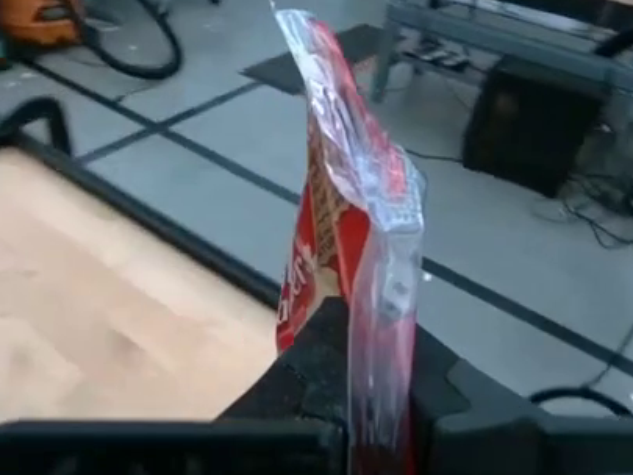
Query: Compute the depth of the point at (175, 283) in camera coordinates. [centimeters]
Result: It's about 50.9cm away.
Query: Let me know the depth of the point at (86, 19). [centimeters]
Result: 288.1cm or so.
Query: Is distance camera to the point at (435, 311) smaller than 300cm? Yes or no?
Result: yes
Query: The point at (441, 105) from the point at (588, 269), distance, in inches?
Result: About 52.3in.
